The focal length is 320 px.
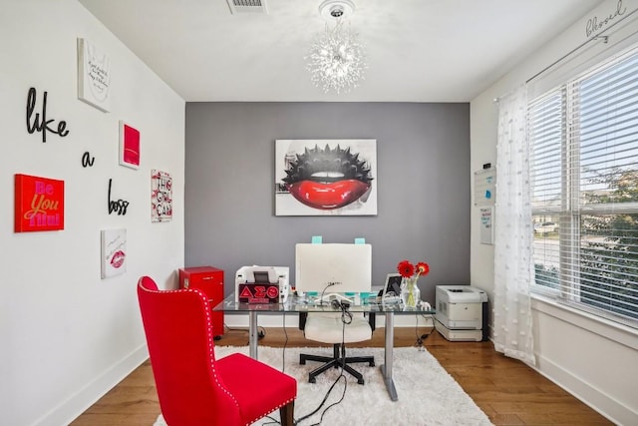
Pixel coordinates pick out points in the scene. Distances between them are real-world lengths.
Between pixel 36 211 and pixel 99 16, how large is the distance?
1431mm

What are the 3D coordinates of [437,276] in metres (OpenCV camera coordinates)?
(1.40, 0.76, 3.79)

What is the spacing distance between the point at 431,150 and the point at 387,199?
2.60 ft

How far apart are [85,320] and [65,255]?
0.48 meters

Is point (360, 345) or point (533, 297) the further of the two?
point (360, 345)

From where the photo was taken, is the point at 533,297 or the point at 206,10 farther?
the point at 533,297

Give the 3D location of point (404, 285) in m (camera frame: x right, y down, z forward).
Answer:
(0.66, 0.56, 2.45)

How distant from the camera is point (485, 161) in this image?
11.4 ft

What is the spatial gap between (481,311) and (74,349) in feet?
11.5

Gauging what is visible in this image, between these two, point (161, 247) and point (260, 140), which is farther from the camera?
point (260, 140)

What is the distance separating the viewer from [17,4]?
1638 millimetres

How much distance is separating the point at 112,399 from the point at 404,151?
3587 mm

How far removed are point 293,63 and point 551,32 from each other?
6.67 feet

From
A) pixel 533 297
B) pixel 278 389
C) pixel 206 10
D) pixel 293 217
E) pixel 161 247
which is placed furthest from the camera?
pixel 293 217

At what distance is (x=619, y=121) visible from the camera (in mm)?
2012

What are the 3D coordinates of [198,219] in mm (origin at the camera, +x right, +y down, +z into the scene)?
(-1430, 83, 3795)

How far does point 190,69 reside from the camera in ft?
9.77

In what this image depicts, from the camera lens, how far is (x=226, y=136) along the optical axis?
3814mm

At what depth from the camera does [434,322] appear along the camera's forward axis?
12.2 feet

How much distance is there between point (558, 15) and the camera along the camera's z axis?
2.19 metres

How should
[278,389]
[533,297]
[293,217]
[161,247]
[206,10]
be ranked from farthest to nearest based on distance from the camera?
[293,217]
[161,247]
[533,297]
[206,10]
[278,389]

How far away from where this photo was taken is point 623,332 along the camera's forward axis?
1.93m

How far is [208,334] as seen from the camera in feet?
4.33
